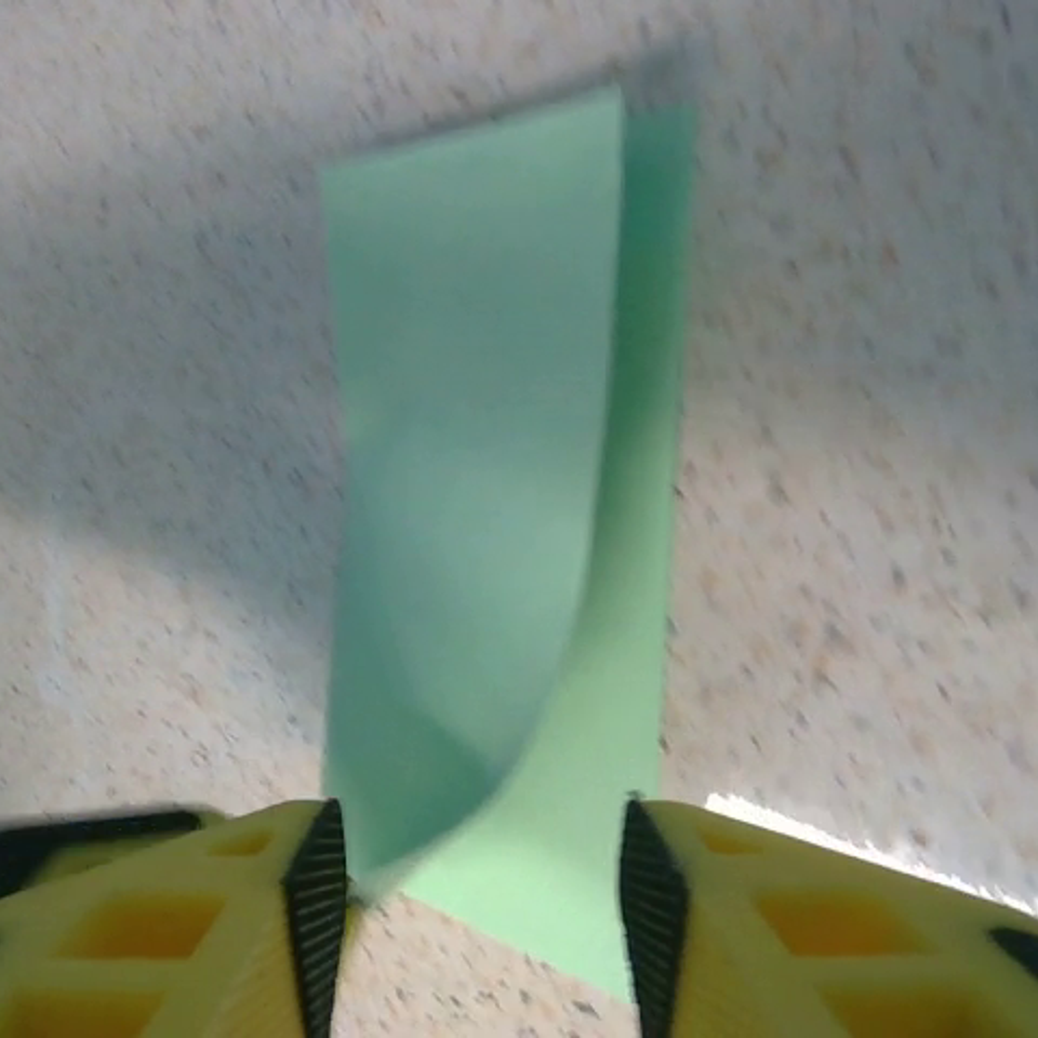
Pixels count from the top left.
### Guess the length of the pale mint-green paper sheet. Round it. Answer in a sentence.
Measured end to end, the pale mint-green paper sheet is approximately 20 cm.

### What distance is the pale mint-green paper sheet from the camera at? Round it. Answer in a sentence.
Measured from the camera, the pale mint-green paper sheet is 20 cm away.

